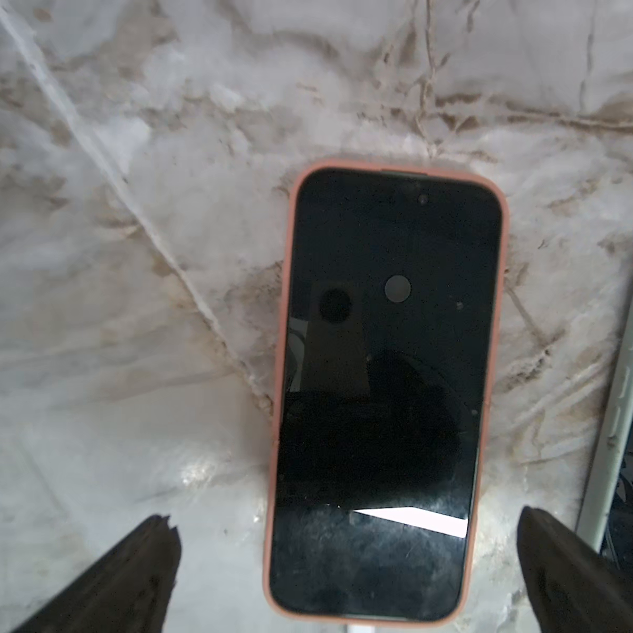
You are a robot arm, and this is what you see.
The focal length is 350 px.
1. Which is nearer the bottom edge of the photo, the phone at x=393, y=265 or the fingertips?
the fingertips
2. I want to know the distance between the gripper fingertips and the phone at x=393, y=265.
7.5 centimeters
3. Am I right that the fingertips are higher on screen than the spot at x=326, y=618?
yes
